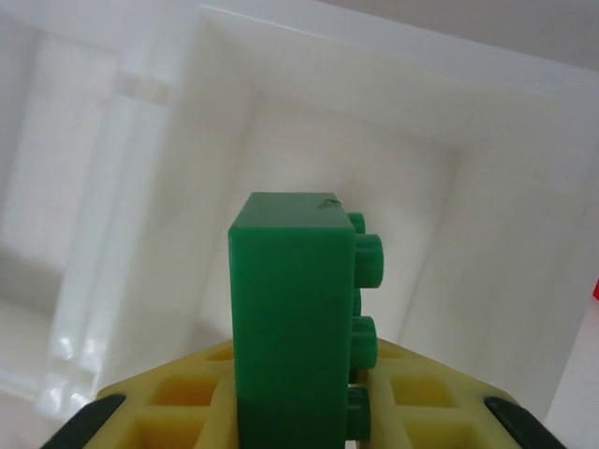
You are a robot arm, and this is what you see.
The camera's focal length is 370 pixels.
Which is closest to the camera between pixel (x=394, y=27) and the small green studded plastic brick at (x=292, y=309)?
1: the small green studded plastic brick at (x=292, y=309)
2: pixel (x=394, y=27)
1
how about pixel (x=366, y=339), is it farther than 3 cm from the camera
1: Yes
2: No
1
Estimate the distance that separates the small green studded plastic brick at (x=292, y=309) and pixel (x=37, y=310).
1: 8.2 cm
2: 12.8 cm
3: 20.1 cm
3
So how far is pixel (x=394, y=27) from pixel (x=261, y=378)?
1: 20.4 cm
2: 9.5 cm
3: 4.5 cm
2
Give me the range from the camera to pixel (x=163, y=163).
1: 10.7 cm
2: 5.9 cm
1
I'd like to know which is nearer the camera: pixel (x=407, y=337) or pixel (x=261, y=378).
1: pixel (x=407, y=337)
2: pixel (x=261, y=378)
2
